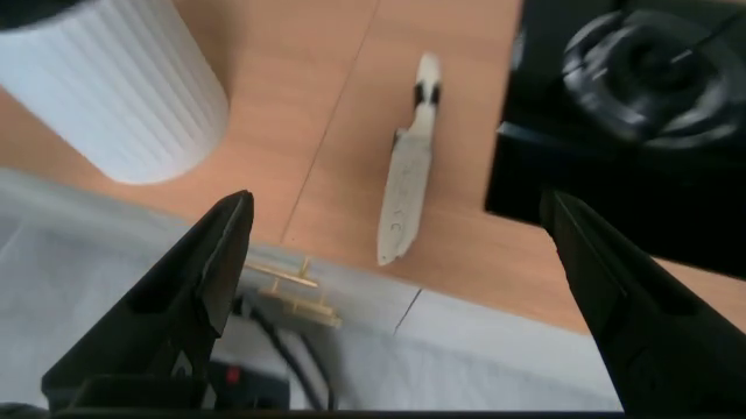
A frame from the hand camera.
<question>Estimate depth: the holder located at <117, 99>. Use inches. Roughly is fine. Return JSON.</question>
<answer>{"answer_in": 12}</answer>
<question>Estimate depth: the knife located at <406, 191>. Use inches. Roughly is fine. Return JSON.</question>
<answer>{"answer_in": 15}</answer>
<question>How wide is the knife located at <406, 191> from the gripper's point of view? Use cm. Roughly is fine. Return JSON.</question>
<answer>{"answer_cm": 4}</answer>
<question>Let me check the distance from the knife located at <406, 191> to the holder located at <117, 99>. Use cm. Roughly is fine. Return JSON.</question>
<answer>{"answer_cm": 26}</answer>
